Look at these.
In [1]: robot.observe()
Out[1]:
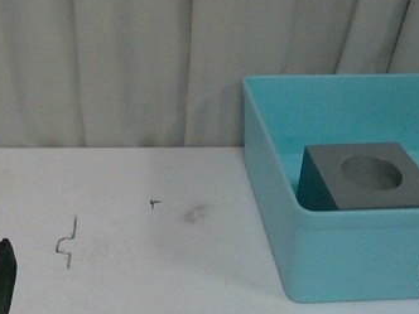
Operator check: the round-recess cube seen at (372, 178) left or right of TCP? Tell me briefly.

Looks like right.

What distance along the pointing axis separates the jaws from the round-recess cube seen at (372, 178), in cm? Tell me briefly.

28.3 centimetres along the approach axis.

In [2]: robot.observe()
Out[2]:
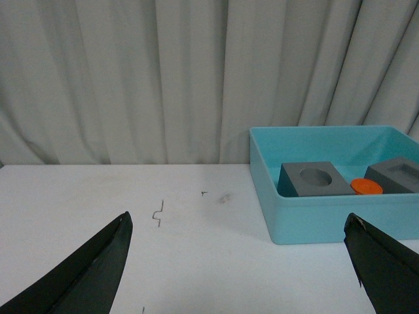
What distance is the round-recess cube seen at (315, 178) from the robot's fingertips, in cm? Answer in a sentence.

The fingertips are 37.7 centimetres from the round-recess cube seen at (315, 178).

